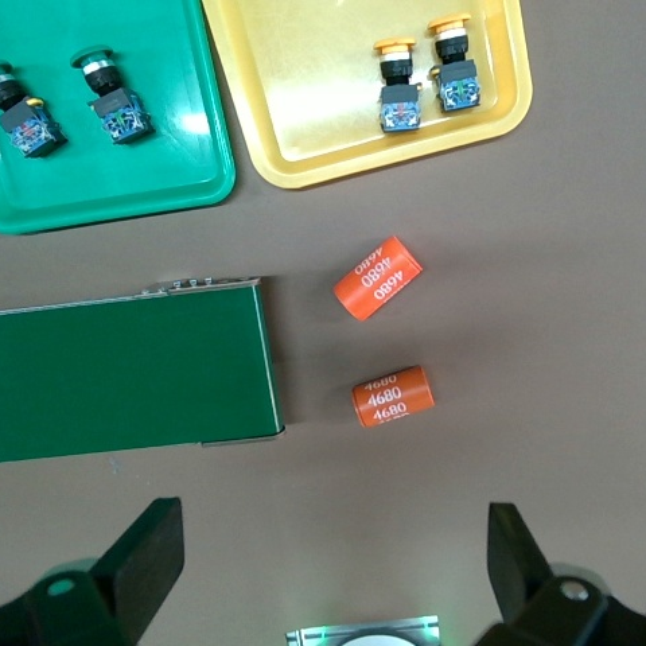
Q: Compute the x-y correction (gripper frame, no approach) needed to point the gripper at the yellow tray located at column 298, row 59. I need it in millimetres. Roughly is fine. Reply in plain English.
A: You point straight at the yellow tray located at column 298, row 59 after moving 58 mm left and 268 mm up.
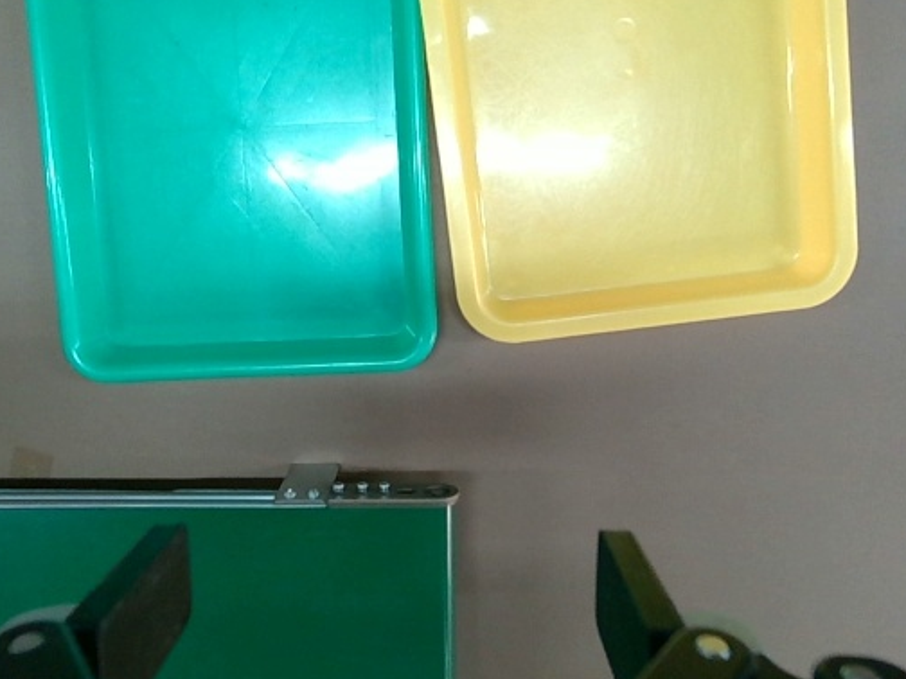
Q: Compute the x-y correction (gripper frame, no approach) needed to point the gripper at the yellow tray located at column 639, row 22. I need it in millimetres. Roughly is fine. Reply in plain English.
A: You point straight at the yellow tray located at column 639, row 22 after moving 143 mm right and 205 mm up.
